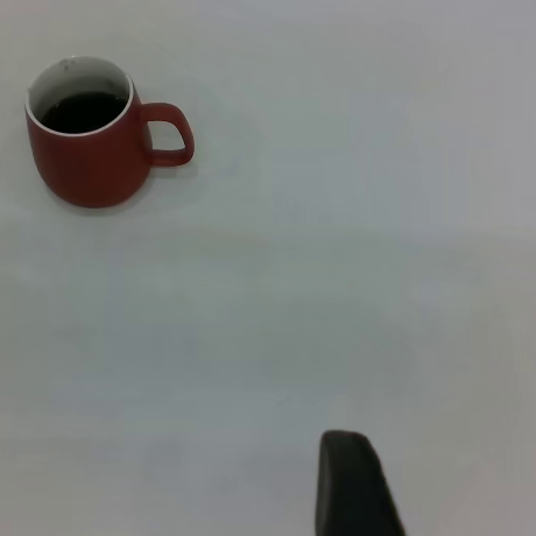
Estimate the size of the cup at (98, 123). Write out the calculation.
Actual span ≈ 11.6 cm
Edges: (60, 60), (138, 188)
Span in the image = √((138 - 60)² + (188 - 60)²) = 150 px
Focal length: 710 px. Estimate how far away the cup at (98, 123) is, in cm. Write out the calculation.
Distance from the camera = focal length × actual span / span in the image = 710 × 11.6 / 150 = 54.9 cm
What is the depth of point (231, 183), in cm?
59.2
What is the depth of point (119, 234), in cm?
56.7
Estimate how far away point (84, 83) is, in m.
0.572
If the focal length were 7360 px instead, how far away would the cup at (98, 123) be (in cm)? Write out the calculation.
Distance from the camera = focal length × actual span / span in the image = 7360 × 11.6 / 150 = 569.2 cm
